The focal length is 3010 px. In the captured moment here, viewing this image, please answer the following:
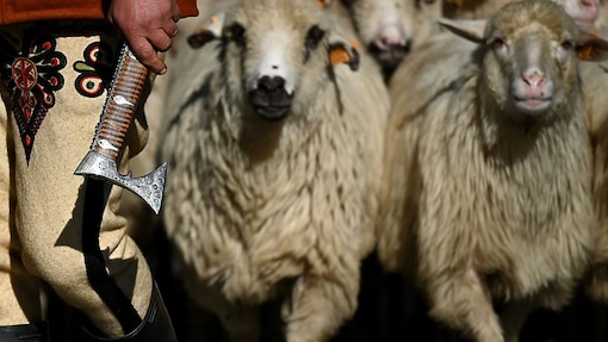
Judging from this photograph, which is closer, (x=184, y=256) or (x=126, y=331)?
(x=126, y=331)

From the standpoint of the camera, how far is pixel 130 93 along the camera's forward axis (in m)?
6.75

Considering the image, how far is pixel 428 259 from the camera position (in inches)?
438

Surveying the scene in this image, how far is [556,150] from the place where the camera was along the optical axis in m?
11.0

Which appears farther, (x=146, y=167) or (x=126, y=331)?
(x=146, y=167)

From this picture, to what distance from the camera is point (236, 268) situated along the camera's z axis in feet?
36.7

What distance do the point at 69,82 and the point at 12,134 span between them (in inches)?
13.0

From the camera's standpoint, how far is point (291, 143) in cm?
1121

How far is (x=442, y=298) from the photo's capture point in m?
11.0

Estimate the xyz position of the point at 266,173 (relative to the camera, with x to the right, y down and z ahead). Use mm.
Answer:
(-139, 9, 11187)

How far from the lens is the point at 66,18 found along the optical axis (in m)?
6.90

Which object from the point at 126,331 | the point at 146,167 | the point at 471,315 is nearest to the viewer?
the point at 126,331

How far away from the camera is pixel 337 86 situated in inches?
467

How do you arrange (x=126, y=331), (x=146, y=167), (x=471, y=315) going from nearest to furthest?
(x=126, y=331) → (x=471, y=315) → (x=146, y=167)

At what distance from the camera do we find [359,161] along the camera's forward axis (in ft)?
37.9

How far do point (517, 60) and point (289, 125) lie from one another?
951mm

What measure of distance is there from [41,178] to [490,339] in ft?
13.2

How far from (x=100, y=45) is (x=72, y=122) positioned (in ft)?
0.65

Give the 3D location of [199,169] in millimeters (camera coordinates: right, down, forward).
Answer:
(-399, -5, 11527)

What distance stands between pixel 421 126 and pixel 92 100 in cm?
482

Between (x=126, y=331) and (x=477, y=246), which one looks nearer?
(x=126, y=331)

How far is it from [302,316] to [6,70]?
4047 mm

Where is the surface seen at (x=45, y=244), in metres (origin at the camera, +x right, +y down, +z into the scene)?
(-0.60, 0.17, 6.97)
